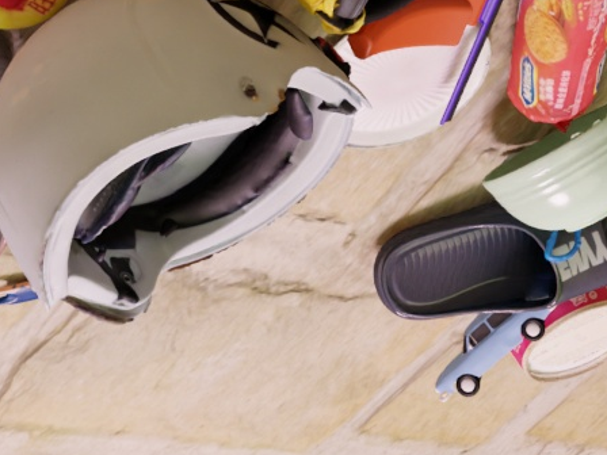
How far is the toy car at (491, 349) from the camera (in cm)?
123.1
